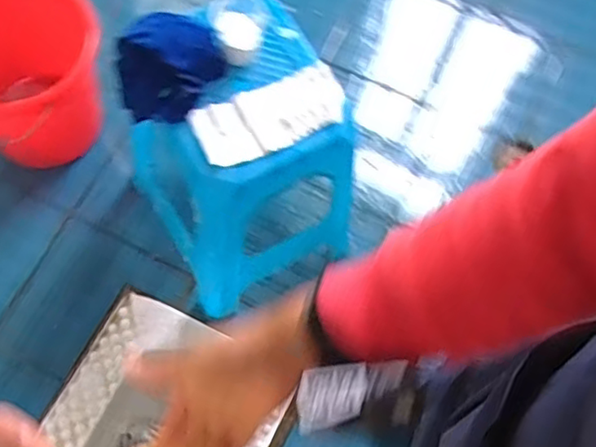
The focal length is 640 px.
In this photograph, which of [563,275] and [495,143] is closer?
[563,275]

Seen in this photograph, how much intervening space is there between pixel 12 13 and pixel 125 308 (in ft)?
1.917

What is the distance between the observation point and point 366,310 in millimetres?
377

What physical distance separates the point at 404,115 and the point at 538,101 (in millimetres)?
291

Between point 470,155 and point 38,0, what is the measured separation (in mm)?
941

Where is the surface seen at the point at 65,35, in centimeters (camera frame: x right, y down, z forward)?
(-43.8, -35.4, 119.7)

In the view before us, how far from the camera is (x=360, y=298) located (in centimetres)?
37.9

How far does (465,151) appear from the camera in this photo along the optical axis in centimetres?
148.8

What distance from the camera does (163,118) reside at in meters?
0.917

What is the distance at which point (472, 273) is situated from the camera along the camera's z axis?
35.2cm

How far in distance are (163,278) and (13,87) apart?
0.459 metres

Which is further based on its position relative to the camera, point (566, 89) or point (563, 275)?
point (566, 89)

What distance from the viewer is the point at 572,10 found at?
1.544 metres

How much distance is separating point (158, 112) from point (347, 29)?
2.400ft

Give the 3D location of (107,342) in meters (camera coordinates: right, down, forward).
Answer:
(-0.372, 0.232, 1.204)

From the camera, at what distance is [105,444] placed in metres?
1.138

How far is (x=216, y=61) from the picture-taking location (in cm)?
92.3

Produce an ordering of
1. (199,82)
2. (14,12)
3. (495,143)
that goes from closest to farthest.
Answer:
(199,82) < (14,12) < (495,143)

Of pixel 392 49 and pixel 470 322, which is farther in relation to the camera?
pixel 392 49

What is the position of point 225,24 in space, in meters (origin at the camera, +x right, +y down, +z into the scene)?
(-0.100, -0.270, 0.885)

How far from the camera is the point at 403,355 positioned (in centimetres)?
37.2

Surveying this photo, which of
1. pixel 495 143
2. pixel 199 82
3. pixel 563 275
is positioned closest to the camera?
pixel 563 275

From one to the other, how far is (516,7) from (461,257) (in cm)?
138.2
